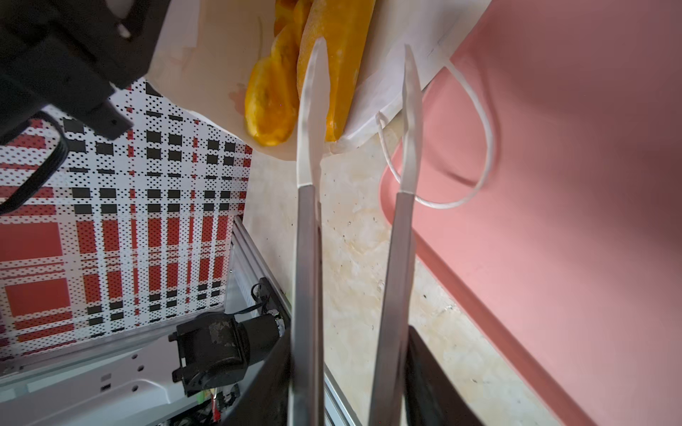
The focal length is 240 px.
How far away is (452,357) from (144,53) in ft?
0.940

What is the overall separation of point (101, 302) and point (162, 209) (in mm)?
231

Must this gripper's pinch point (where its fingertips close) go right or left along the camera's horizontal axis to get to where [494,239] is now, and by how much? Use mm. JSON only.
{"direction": "right", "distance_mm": 104}

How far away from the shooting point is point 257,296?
44.4 cm

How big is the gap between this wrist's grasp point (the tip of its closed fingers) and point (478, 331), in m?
0.134

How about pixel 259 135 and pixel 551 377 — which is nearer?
pixel 551 377

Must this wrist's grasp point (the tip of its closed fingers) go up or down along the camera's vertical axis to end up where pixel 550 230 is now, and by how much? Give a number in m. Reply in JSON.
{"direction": "up", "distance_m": 0.038}

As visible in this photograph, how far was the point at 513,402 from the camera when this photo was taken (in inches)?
6.35

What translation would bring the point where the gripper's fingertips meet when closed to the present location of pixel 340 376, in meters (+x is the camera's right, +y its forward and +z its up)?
(-0.005, 0.208, -0.149)

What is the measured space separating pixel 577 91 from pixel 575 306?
0.113m

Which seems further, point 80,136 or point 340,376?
point 80,136

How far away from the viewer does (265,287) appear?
0.433m

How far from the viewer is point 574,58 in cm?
13.2

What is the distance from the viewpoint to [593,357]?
0.426ft

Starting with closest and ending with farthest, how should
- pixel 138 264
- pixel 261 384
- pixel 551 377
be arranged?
pixel 261 384 → pixel 551 377 → pixel 138 264

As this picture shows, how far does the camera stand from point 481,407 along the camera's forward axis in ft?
0.581

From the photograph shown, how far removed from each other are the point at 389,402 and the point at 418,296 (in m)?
0.162

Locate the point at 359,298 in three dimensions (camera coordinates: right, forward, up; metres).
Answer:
(0.016, 0.273, -0.096)

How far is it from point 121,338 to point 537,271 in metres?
0.805

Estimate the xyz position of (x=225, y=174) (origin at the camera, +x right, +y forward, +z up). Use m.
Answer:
(-0.283, 0.562, 0.074)

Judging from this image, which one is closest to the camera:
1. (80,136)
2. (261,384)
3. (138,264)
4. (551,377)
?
(261,384)

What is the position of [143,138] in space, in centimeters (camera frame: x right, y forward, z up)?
(-37.8, 44.6, 12.2)

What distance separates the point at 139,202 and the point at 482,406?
620 millimetres

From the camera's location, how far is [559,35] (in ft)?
0.450

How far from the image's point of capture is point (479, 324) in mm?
165

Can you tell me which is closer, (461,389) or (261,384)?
(261,384)

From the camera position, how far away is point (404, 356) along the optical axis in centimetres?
6.9
